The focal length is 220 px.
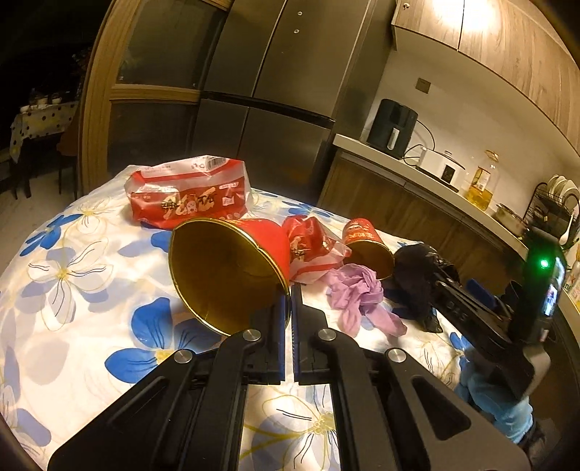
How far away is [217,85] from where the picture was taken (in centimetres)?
86.1

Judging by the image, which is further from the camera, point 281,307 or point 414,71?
point 414,71

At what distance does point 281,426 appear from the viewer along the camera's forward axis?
4.31 inches

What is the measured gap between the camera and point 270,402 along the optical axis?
0.407 ft

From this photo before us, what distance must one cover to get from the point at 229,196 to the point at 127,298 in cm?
15.7

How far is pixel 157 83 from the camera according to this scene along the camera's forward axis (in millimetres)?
765

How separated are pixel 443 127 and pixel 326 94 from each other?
2.929 feet

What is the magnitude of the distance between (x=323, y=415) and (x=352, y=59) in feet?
3.075

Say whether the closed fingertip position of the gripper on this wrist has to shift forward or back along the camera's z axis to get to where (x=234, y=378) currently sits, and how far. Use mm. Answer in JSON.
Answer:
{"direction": "back", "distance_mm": 72}

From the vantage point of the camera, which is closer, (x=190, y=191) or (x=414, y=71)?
(x=190, y=191)

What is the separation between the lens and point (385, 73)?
1044 millimetres

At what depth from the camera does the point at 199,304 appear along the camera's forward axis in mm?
137

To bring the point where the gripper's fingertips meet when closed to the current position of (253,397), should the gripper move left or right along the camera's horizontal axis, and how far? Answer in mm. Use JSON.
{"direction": "left", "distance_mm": 24}

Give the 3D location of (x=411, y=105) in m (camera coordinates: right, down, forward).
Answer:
(0.762, -0.817, 1.057)

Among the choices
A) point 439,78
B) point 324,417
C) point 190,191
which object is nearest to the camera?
point 324,417

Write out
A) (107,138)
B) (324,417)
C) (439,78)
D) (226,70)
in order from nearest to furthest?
(324,417) < (107,138) < (226,70) < (439,78)

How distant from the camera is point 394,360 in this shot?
2.46 inches

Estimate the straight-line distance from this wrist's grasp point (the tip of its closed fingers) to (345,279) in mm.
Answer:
130

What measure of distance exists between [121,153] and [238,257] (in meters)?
1.052

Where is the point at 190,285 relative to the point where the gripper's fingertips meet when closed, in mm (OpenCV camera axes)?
(-65, -2, 7)

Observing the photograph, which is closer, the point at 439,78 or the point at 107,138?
the point at 107,138

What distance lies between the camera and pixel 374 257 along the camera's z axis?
0.273 metres

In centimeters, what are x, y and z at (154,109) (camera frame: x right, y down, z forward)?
(-64.8, -61.7, 81.0)

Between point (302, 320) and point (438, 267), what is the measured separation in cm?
18.9

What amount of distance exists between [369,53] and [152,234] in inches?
41.83

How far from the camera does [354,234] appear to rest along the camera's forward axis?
284 mm

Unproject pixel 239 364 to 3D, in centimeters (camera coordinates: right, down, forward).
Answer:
(-1.7, 4.3, 6.5)
